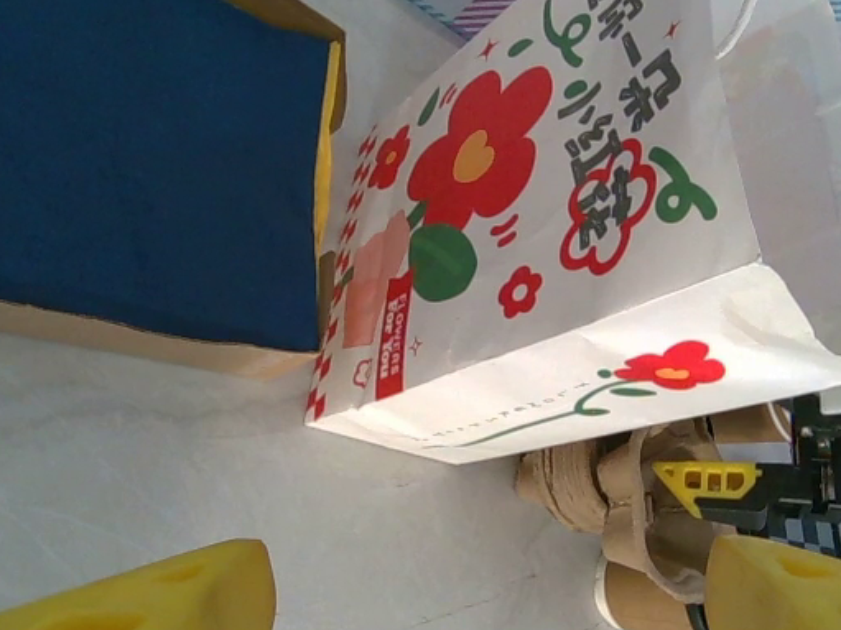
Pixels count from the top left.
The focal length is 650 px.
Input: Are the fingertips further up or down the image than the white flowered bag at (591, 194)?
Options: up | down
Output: down
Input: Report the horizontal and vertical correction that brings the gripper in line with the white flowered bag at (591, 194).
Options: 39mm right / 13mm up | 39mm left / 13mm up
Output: 39mm right / 13mm up
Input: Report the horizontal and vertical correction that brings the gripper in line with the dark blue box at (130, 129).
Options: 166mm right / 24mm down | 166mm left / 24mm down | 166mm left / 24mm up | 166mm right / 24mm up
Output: 166mm left / 24mm up
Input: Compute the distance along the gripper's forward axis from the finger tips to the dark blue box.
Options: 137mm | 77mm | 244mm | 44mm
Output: 244mm
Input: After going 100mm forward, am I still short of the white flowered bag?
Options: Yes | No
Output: Yes
